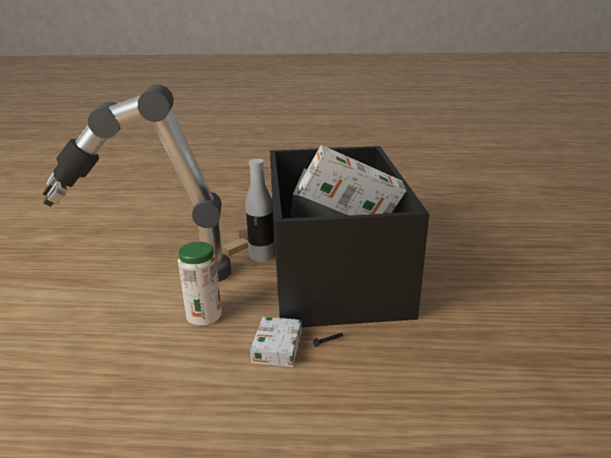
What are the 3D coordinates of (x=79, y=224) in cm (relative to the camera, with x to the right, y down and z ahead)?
(-59.8, -1.1, 132.7)

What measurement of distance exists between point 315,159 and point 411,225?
8.43 inches

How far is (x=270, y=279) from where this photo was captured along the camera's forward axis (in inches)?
42.33

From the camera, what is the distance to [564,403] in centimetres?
75.7

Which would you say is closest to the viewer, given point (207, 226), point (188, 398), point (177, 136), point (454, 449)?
point (454, 449)

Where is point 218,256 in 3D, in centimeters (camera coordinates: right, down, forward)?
(-18.3, 5.9, 106.0)

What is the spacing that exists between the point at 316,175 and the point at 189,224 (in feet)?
1.75

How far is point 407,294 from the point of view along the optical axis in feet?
3.00

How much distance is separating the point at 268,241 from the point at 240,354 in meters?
0.32

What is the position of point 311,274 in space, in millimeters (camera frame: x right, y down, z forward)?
(11, 80, 878)

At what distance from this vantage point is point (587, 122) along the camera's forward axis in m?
2.14

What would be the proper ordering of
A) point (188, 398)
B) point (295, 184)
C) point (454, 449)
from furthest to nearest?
1. point (295, 184)
2. point (188, 398)
3. point (454, 449)

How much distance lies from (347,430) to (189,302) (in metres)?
0.37

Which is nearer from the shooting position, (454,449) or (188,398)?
(454,449)

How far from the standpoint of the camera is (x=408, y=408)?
0.75 meters

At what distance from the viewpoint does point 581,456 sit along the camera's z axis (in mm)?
675

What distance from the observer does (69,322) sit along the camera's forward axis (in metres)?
0.95

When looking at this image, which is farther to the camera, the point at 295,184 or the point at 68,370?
the point at 295,184

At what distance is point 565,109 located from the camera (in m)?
2.34

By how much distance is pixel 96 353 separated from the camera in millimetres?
874

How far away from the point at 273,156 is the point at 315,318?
393 mm

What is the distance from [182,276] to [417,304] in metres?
0.43

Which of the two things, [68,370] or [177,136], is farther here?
[177,136]
